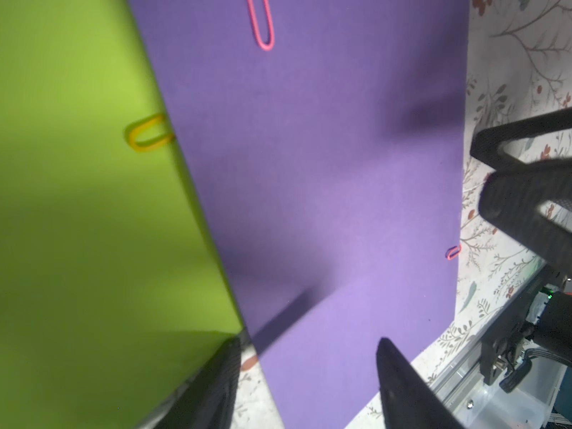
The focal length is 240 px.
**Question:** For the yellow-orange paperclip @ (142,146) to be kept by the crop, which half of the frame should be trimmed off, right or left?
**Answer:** right

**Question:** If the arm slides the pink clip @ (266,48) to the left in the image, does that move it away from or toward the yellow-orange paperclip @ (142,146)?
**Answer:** toward

